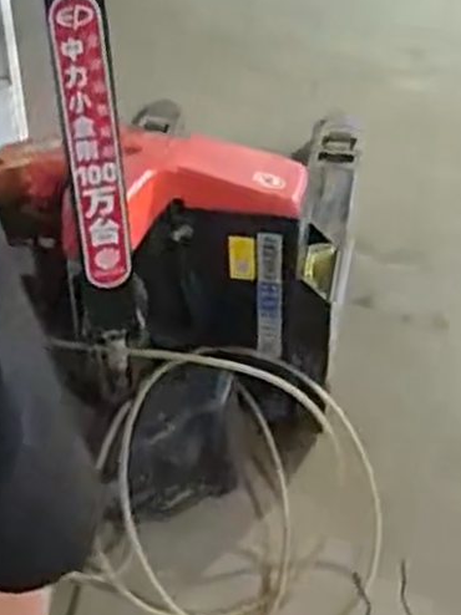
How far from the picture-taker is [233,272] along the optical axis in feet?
4.873

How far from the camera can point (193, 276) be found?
4.950 ft

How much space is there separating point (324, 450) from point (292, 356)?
16.2cm

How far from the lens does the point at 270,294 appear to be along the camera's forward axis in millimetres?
1497

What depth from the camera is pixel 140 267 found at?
4.995 ft

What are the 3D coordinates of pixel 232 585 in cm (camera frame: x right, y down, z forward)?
(0.0, 45.0, 154.6)

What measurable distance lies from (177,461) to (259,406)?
0.176m

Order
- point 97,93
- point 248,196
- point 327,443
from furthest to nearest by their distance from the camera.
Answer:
point 327,443 > point 248,196 > point 97,93

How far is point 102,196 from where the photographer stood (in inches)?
45.25

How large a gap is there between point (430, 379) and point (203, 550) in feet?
2.710

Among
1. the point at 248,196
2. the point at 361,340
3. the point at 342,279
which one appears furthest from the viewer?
the point at 361,340

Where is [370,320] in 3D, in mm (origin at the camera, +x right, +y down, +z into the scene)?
(335, 29, 2279)

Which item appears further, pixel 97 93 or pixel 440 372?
pixel 440 372

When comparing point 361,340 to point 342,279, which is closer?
point 342,279

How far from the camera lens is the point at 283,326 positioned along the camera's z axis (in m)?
1.533

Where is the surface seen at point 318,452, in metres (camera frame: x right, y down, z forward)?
(0.143, 0.238, 1.574)

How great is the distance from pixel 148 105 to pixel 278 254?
1.351 metres

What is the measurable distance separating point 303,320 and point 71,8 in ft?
2.283

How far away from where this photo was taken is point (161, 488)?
147.3cm

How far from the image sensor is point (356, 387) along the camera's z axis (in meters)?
2.258

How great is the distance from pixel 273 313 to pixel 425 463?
82.8 cm

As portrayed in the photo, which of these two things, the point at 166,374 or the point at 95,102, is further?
the point at 166,374

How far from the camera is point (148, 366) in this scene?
4.554ft
